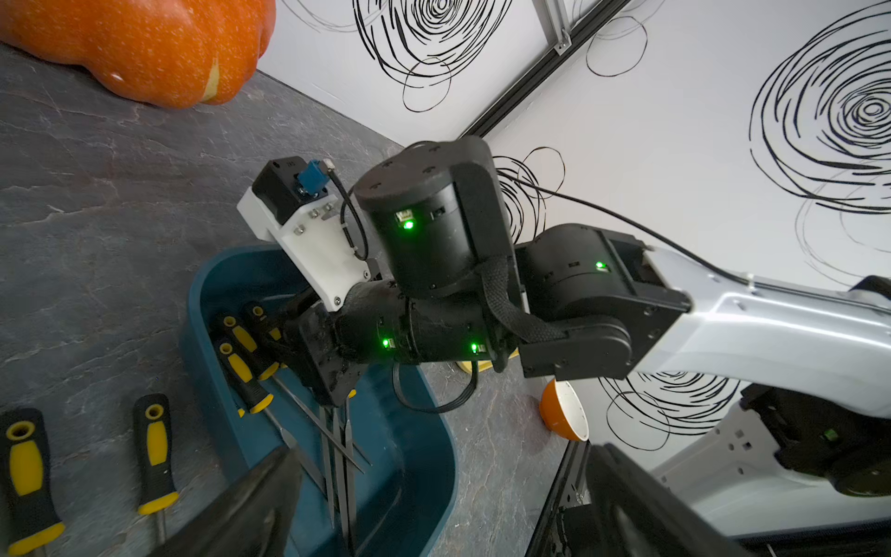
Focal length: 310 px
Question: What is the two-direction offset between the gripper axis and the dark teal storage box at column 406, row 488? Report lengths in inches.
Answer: left 1.4; down 8.5

